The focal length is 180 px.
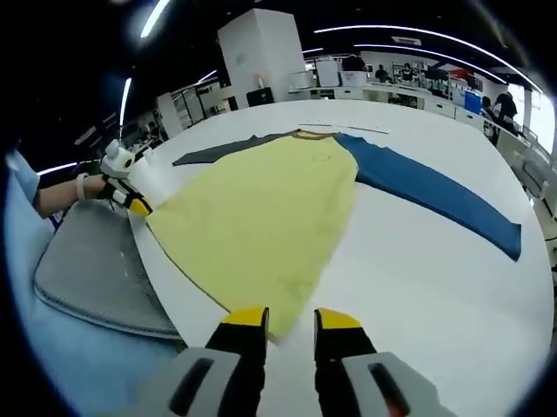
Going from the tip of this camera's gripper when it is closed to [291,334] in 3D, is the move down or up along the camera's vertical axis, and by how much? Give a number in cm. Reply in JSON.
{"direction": "down", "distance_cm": 3.4}

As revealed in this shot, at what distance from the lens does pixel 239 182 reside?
31.8 centimetres

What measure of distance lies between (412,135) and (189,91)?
6734 mm

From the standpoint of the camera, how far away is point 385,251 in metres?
0.16

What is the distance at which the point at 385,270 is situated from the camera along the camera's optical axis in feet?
0.49

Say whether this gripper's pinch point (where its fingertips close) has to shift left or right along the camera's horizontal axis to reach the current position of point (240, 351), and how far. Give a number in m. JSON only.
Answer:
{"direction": "left", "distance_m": 0.031}

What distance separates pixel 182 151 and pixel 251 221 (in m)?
0.69

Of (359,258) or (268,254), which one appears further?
(268,254)

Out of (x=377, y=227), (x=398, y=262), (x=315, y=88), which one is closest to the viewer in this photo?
(x=398, y=262)

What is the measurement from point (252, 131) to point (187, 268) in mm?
550

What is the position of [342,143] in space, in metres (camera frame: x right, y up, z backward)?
(0.115, 0.170, -0.356)

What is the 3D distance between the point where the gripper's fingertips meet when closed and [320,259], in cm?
5.4

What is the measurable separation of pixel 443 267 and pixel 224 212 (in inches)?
11.37

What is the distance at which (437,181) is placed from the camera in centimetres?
22.2

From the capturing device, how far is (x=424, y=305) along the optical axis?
11.5 centimetres

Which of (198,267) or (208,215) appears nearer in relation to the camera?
(198,267)

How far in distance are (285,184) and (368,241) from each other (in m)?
0.16

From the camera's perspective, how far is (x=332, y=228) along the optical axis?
198mm

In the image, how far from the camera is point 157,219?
11.64 inches

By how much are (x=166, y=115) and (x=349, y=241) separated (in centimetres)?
669.5

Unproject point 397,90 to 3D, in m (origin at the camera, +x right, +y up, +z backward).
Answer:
(1.457, 1.781, -1.660)

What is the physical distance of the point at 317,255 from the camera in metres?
0.18

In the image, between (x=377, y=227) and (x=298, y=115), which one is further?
(x=298, y=115)

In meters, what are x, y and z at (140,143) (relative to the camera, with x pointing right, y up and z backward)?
(-4.350, 2.332, -3.693)

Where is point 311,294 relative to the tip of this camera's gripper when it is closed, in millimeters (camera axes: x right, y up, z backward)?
(8, -6, -23)

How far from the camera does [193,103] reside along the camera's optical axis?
458.2 cm

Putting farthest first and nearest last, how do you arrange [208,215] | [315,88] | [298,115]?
[315,88] > [298,115] > [208,215]
